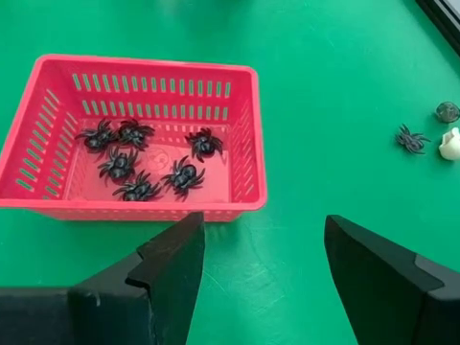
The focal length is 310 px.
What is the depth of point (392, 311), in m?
0.07
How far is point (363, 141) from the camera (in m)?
0.28
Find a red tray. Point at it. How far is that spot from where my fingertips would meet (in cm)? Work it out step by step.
Where the fingertips would meet: at (269, 226), depth: about 10.9 cm
Red tray: at (252, 144), depth: about 20.6 cm
Ahead = object depth - fingertip depth = 20.6 - 10.9 = 9.7 cm
Right of the fingertips: about -0.2 cm
Down from the fingertips: about -3.8 cm
Straight-line distance = sqrt(ahead^2 + right^2 + down^2) = sqrt(9.7^2 + (-0.2)^2 + (-3.8)^2) = 10.4 cm
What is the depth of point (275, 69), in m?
0.32
